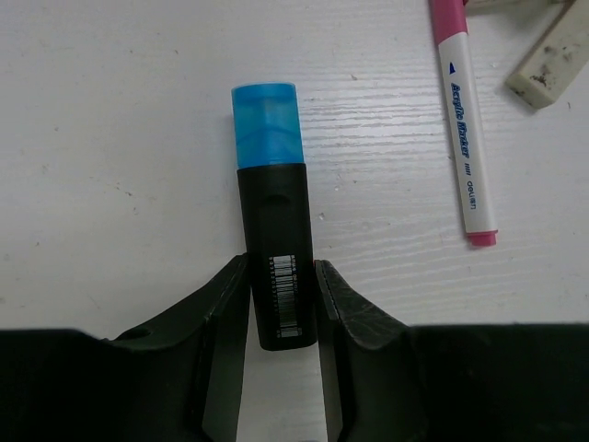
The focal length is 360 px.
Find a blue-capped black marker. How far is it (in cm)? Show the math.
Pixel: (271, 222)
Edges: (243, 220), (310, 212)
Span in pixels = √((310 - 243)² + (220 - 212)²) = 67 px
Actual span ≈ 2.7 cm
Distance = focal length × actual span / span in pixels = 360 × 2.7 / 67 = 14.5 cm
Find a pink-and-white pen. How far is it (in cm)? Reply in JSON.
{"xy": [465, 129], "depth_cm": 15.5}
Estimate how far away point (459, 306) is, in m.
0.164
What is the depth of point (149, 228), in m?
0.162
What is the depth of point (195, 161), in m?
0.162
